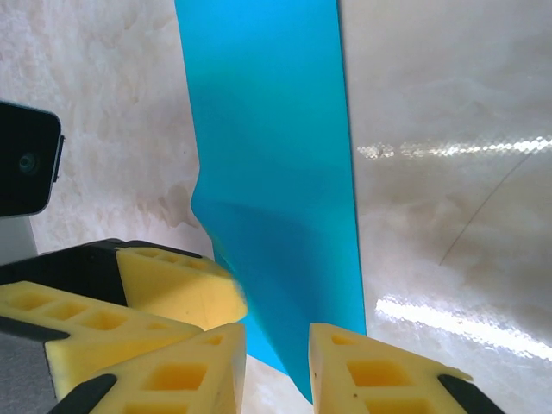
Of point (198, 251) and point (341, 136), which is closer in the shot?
point (341, 136)

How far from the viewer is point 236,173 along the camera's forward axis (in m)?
0.164

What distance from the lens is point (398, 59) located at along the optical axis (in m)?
0.101

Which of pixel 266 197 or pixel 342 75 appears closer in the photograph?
pixel 342 75

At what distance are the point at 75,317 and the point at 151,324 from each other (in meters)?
0.022

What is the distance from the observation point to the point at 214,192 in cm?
18.1

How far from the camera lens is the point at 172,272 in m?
0.139

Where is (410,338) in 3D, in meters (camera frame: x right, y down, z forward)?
(0.047, 0.045, 0.118)

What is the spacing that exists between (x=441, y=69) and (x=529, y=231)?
50 millimetres

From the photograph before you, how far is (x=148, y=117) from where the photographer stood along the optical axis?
213mm

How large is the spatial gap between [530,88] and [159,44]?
0.176 metres

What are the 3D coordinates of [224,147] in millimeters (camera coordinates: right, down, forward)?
(-25, -31, 166)

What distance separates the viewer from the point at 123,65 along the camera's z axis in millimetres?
222

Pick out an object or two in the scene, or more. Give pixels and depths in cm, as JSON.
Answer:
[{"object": "paper", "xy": [267, 130], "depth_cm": 14.4}]

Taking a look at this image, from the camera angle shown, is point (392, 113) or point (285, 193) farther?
point (285, 193)

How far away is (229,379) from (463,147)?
85 mm

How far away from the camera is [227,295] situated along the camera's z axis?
0.472ft

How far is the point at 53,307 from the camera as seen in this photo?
10.2cm
